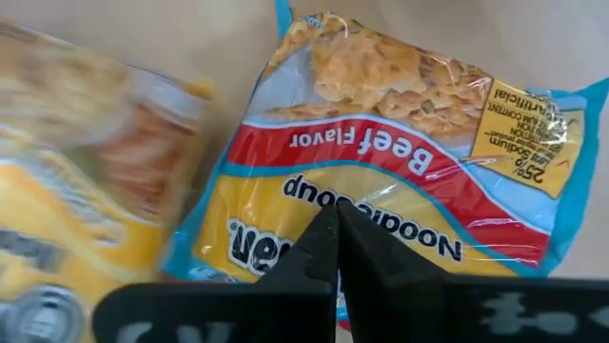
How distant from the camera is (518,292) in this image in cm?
3.6

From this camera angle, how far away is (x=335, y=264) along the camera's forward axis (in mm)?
69

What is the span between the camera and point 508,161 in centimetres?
11.3

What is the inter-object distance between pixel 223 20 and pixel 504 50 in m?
0.132

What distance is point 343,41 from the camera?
0.117 metres

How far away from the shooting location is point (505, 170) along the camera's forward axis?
11.3 centimetres

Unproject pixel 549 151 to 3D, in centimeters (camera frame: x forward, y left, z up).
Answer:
(11.5, -9.1, 0.8)

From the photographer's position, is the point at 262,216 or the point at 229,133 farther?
the point at 229,133

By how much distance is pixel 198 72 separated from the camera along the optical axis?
5.49 inches

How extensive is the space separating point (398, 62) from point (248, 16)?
0.242ft

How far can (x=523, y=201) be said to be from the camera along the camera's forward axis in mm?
112

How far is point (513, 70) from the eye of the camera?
0.144 meters

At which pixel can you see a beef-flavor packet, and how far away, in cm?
[400, 181], 11.1 cm

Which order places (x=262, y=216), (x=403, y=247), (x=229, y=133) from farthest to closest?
(x=229, y=133)
(x=262, y=216)
(x=403, y=247)

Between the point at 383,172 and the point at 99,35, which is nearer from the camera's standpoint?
the point at 383,172

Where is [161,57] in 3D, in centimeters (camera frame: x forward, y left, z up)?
(14.0, 6.5, 5.1)

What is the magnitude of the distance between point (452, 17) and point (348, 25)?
2.47 inches

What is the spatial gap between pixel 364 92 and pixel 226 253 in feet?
0.247
